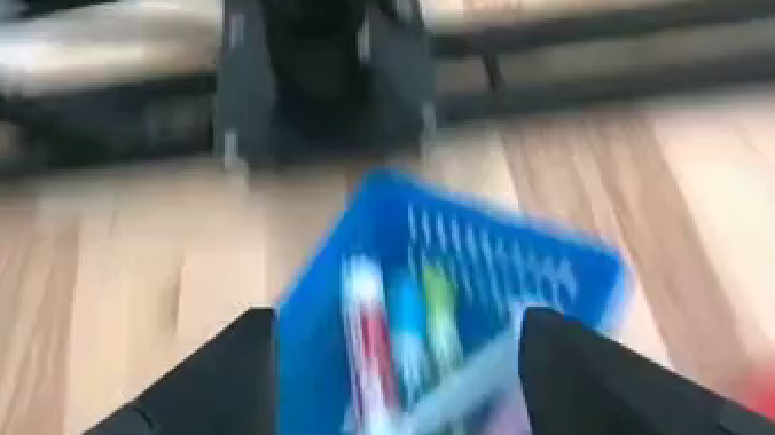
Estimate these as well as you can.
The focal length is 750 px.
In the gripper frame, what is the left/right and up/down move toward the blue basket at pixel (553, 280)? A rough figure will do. In gripper coordinates, pointing the fingers straight at the blue basket at pixel (553, 280) calls for a shift of 0.08 m to the right and 0.08 m down.
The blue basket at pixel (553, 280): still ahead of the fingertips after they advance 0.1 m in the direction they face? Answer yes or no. Yes
